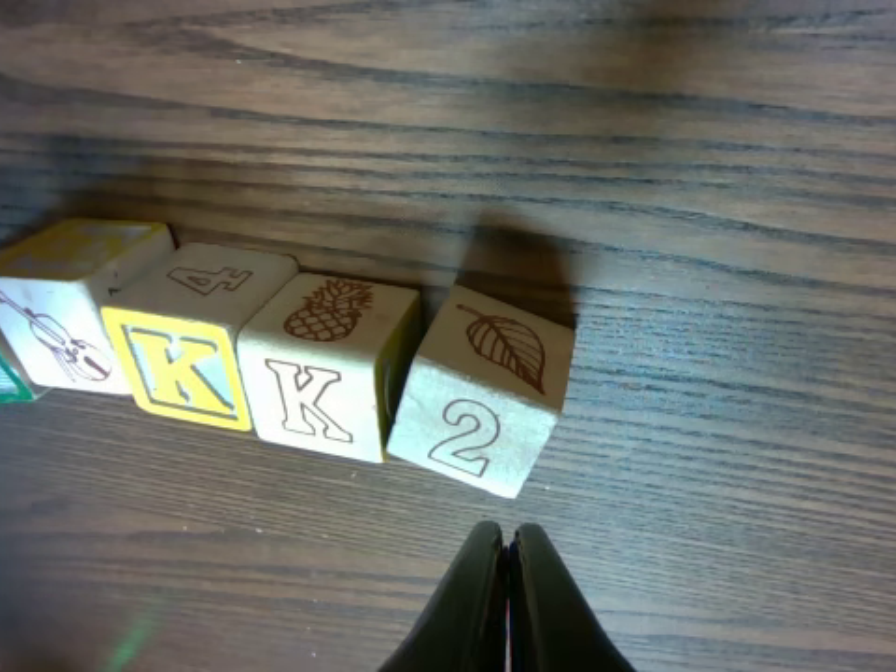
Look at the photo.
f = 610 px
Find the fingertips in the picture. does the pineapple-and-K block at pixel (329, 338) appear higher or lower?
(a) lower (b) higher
b
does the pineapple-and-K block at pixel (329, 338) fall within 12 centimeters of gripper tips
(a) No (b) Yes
b
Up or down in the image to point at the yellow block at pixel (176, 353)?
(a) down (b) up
b
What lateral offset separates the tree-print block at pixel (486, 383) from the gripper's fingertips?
left 0.3 centimeters
